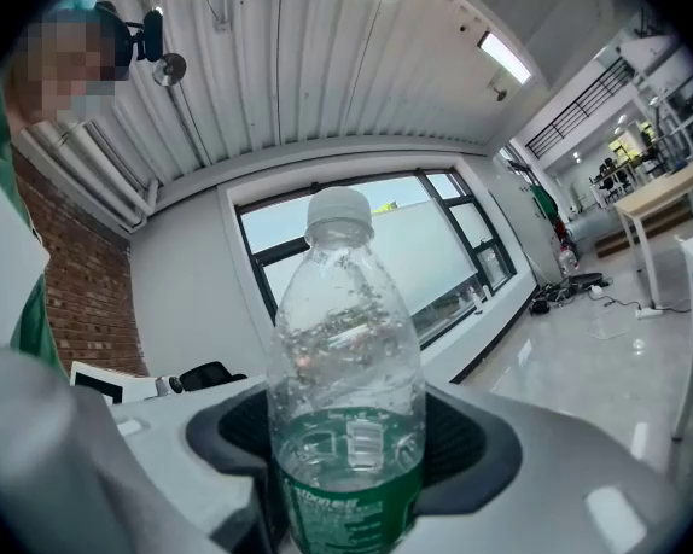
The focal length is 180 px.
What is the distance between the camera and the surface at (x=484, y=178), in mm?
approximately 2517 millimetres
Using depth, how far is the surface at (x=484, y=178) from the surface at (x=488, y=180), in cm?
approximately 8.9 centimetres
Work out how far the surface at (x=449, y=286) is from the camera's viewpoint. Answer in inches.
approximately 81.5 inches
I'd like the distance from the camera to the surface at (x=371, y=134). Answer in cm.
approximately 196.5 centimetres
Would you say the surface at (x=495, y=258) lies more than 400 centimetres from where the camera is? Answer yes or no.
no
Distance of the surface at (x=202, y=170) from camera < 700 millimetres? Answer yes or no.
no
